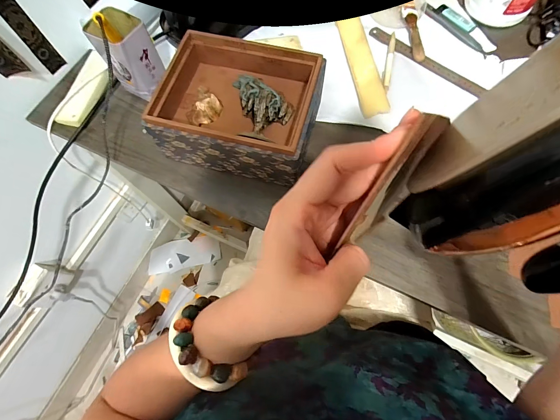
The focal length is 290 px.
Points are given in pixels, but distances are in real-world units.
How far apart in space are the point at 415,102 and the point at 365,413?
44.5cm

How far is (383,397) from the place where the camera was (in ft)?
0.77

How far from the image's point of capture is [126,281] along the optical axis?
1.00m

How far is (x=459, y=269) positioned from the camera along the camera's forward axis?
395 millimetres

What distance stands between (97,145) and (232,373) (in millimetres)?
441

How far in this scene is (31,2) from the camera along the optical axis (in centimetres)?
43.8

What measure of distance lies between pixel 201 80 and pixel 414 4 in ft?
1.40

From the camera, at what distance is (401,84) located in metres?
0.49

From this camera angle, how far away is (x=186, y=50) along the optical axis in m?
0.42

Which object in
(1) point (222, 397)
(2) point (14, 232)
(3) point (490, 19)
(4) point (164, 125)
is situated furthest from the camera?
(2) point (14, 232)

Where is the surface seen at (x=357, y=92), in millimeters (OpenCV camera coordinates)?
(132, -202, 491)

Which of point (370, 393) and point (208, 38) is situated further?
point (208, 38)

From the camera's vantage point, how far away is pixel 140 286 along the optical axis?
109.7cm

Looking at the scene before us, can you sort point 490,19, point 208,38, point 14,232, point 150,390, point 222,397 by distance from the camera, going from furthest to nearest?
point 14,232 → point 490,19 → point 208,38 → point 150,390 → point 222,397

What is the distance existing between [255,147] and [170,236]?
90.5 cm

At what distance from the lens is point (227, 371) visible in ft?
0.74

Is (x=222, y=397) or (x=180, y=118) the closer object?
(x=222, y=397)

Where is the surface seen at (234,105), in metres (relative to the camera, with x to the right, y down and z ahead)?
(-0.068, -0.156, 0.429)

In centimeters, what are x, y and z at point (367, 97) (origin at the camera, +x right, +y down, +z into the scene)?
(14.7, -19.0, 48.2)

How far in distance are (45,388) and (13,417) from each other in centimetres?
8.4

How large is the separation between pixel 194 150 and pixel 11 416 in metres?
0.98

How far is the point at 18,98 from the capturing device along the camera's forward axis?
1.552 ft
